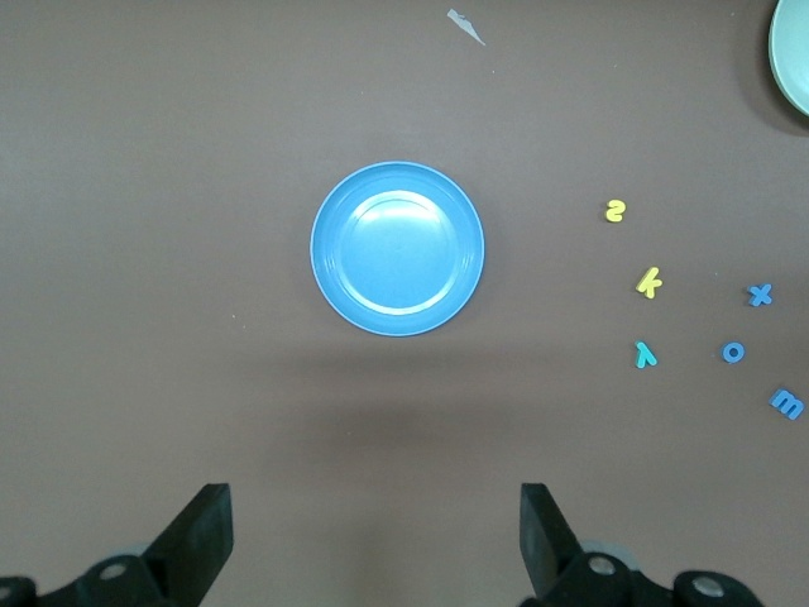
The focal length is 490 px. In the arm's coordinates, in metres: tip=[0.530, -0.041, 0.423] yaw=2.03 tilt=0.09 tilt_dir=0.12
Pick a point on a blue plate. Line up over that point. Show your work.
Blue plate: pixel (396, 247)
Going straight down, the gripper lands at: (410, 301)
Gap right in the picture ~ -0.015 m
Gap up in the picture ~ 0.064 m
Picture right, in the arm's axes = (cos(yaw), sin(yaw)) = (cos(2.03), sin(2.03)) = (-0.443, 0.896)
Picture up, in the arm's axes = (-sin(yaw), cos(yaw)) = (-0.896, -0.443)
Move = gap right * picture right + gap up * picture up = -0.015 * (-0.443, 0.896) + 0.064 * (-0.896, -0.443) = (-0.051, -0.042) m
New position = tip + move = (0.530, -0.041) + (-0.051, -0.042) = (0.479, -0.083) m
Distance to move = sqrt((-0.051)**2 + (-0.042)**2) = 0.066 m
Lined up before the move (within 0.02 m)? 0.066 >= 0.02, so no
